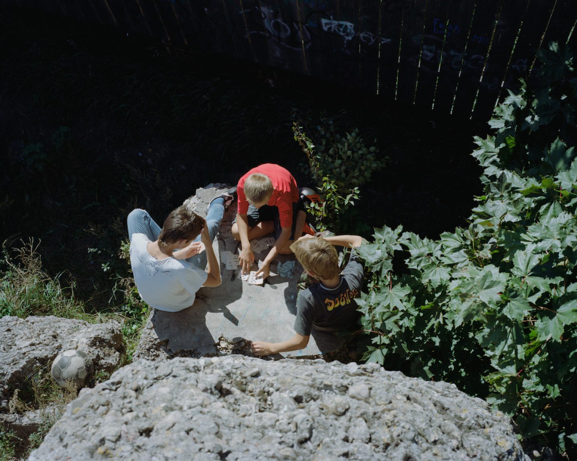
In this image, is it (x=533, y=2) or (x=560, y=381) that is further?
(x=533, y=2)

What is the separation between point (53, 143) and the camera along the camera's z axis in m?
5.71

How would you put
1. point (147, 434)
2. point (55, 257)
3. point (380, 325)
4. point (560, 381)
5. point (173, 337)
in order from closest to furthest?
point (147, 434) → point (560, 381) → point (380, 325) → point (173, 337) → point (55, 257)

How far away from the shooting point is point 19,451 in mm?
3305

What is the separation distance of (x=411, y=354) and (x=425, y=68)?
295cm

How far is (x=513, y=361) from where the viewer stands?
2.16 meters

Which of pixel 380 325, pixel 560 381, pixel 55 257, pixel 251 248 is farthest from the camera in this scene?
pixel 55 257

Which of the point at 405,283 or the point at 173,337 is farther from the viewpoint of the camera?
the point at 173,337

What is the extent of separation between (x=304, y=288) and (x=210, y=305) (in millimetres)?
848

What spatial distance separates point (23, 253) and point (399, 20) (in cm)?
483

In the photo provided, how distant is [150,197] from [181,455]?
4439 mm

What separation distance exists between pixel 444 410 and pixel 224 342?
192 cm

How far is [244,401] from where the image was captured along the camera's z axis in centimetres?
171

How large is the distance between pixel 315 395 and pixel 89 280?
4099mm

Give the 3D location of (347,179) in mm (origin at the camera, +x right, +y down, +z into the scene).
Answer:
(563, -483, 4066)

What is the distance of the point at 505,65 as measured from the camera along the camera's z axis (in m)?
4.04

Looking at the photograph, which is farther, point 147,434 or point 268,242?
point 268,242

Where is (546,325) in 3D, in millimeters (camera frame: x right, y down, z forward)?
(1162, 431, 1925)

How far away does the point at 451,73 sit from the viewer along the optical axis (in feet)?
14.1

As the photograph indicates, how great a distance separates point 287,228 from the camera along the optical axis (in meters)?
3.78

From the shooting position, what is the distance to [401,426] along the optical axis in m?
1.63

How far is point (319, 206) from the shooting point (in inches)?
162

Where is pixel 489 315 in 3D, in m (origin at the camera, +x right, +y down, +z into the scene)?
(0.92, 0.39, 1.96)
